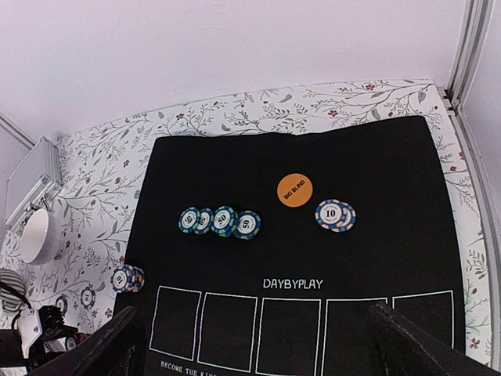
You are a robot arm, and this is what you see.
* **estimated width of the orange Big Blind disc at (294, 189):** 4.7cm
